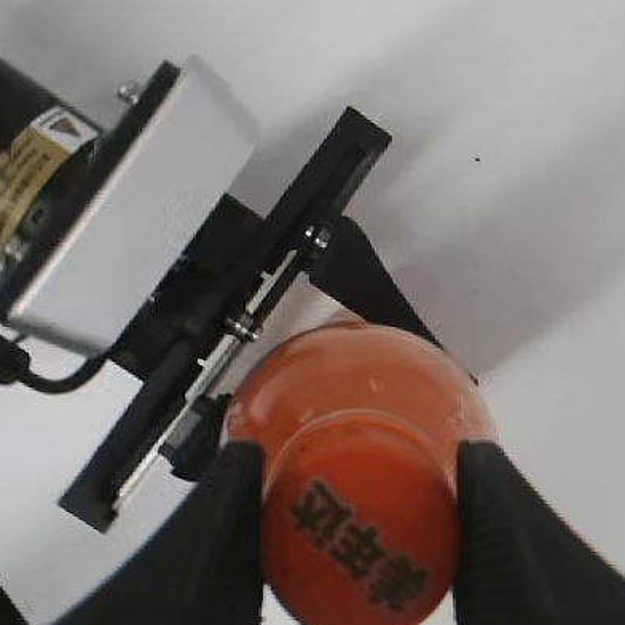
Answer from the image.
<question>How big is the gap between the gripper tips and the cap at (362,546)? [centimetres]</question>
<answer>1.4 cm</answer>
